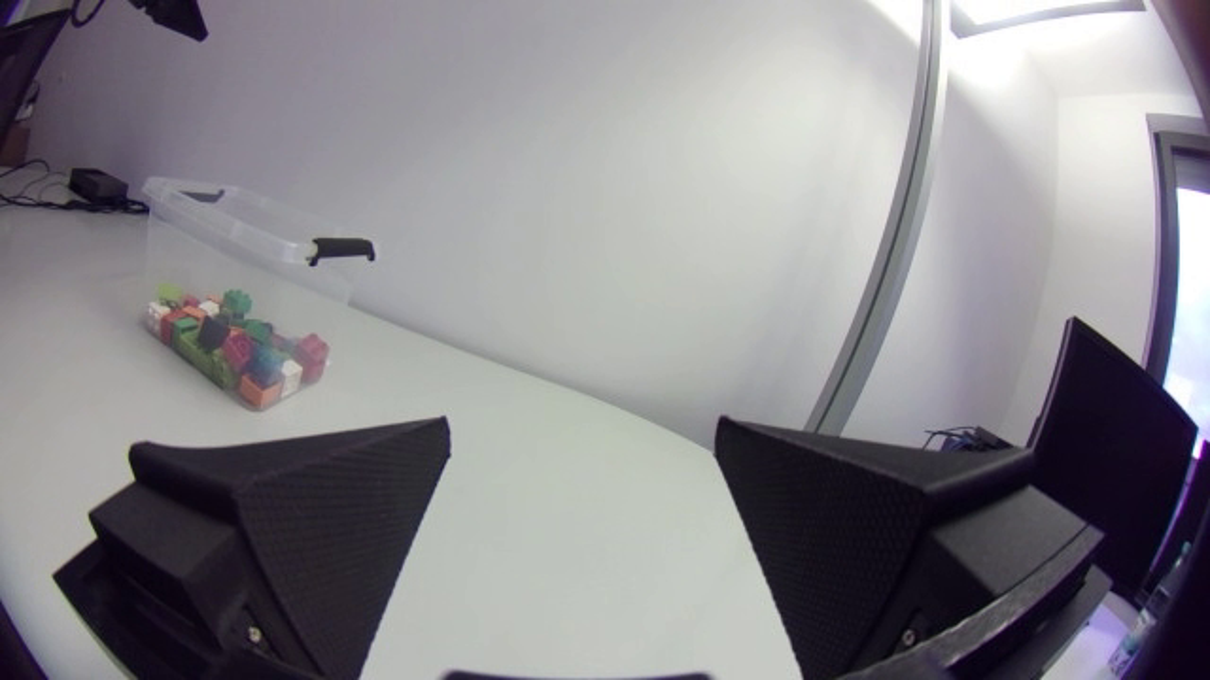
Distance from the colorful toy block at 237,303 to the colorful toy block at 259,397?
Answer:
around 10 cm
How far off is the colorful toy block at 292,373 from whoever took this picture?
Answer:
around 37 cm
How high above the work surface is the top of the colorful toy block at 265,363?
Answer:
around 6 cm
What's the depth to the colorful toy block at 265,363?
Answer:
around 32 cm
